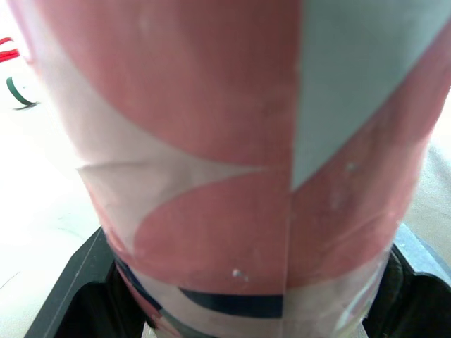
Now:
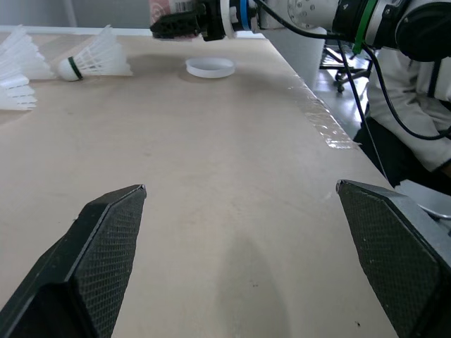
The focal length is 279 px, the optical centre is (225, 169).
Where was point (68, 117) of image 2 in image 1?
hidden
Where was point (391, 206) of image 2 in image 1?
on the gripper
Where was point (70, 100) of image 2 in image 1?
hidden
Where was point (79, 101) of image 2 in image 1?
hidden
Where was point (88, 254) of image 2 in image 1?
on the gripper
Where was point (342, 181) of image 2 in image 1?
on the gripper
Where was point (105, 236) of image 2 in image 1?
on the gripper
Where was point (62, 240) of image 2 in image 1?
on the gripper
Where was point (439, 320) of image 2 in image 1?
on the gripper
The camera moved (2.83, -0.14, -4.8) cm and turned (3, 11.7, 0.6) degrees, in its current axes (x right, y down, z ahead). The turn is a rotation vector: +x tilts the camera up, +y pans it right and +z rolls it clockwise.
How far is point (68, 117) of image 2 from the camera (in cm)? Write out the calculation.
Same point in image 1: hidden, so can't triangulate
Depth by eye ≈ 24.7 cm
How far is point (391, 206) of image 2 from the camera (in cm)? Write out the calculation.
Same point in image 1: it moves with the camera, so can't triangulate
Depth by eye ≈ 7.2 cm
